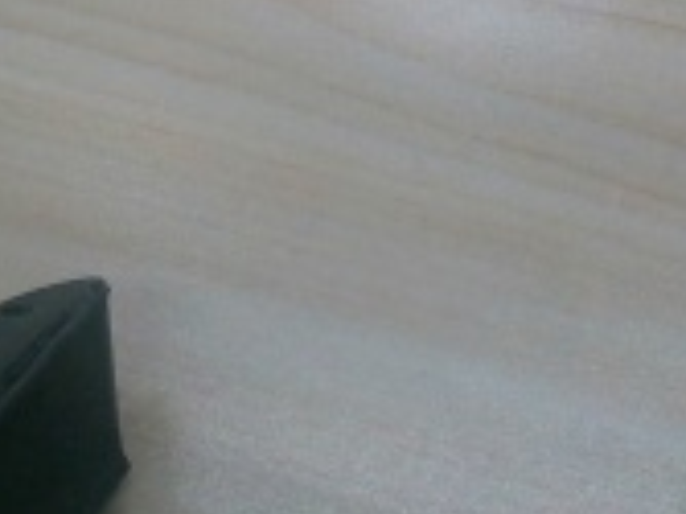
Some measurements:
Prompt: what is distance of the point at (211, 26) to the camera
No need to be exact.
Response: I'd say 0.14 m.

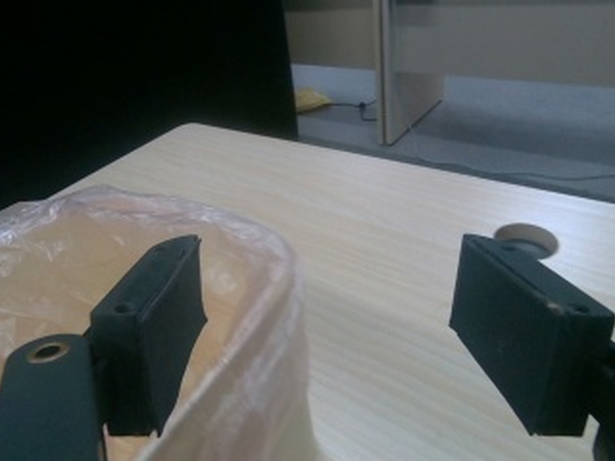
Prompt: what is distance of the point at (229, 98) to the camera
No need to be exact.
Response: I'd say 1.36 m.

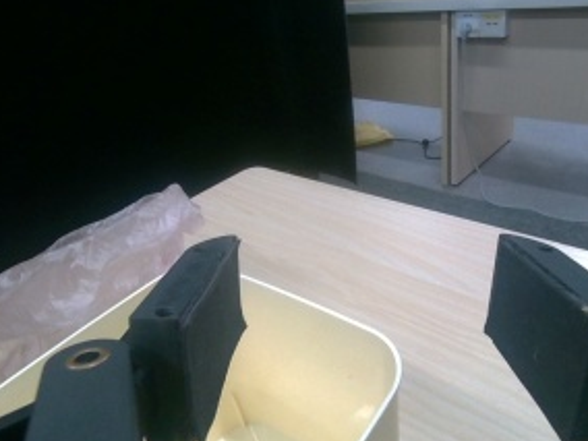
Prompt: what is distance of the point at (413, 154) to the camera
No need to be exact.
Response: I'd say 2.22 m.

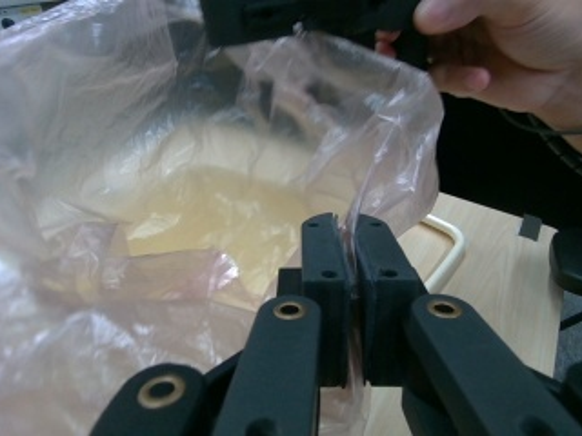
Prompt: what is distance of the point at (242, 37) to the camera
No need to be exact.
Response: I'd say 0.18 m.

